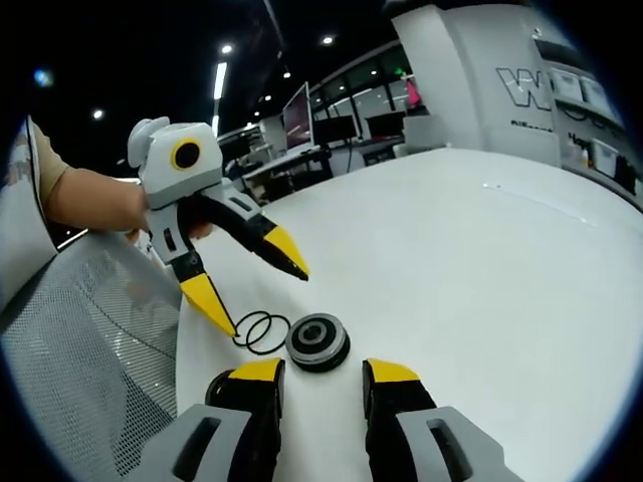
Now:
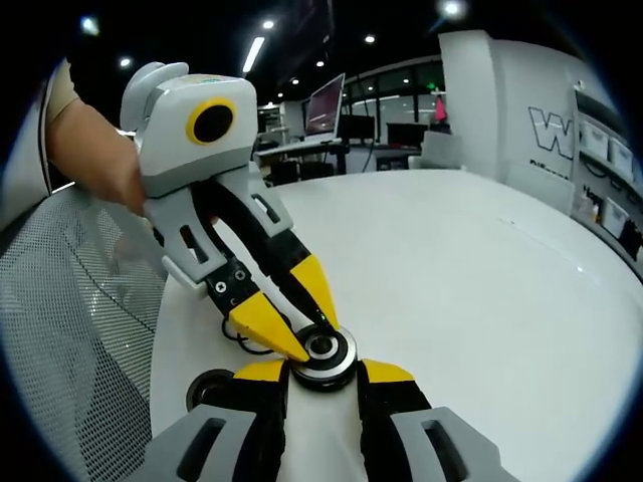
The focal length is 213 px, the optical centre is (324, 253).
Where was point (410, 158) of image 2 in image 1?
[395, 147]
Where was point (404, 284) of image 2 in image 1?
[395, 267]
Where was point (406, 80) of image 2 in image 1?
[374, 72]
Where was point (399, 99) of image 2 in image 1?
[372, 92]
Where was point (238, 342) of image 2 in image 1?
[247, 348]
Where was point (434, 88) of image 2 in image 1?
[402, 73]
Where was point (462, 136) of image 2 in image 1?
[440, 113]
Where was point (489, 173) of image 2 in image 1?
[474, 144]
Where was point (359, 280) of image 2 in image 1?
[351, 272]
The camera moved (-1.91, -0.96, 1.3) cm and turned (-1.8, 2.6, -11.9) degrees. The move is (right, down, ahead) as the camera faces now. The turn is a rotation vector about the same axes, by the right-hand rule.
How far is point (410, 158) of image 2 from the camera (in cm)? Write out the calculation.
Same point in image 1: (395, 147)
Lens distortion: too large to triangulate
Depth by eye ≈ 166.2 cm
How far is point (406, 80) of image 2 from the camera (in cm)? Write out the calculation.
Same point in image 1: (374, 72)
Lens distortion: too large to triangulate
Depth by eye ≈ 227.9 cm
